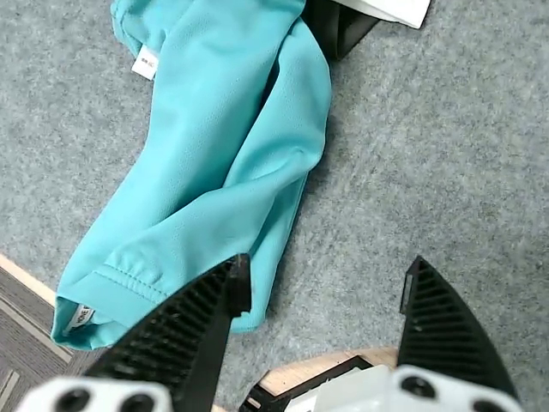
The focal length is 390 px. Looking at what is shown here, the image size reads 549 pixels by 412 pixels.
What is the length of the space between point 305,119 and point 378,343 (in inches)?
5.42

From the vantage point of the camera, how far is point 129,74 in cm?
28.3

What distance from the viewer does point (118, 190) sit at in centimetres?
25.6

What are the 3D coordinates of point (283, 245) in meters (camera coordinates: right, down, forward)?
(0.012, 0.027, 0.244)

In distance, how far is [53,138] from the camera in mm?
295

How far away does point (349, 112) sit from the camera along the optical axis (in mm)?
248

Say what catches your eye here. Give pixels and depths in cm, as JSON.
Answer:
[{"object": "teal shirt", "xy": [231, 147], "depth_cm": 21.5}]

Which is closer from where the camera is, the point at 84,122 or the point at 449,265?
the point at 449,265

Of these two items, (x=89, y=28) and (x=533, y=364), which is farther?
(x=89, y=28)

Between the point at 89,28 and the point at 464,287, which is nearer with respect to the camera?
the point at 464,287

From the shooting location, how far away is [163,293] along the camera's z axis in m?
0.223

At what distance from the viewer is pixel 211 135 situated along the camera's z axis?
0.672 feet

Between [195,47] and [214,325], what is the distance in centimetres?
15.3

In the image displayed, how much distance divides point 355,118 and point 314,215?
0.067 metres

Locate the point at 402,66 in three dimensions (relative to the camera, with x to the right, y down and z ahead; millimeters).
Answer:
(85, -84, 242)

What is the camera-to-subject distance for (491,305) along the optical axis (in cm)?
22.4

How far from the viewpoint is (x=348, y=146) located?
247 millimetres
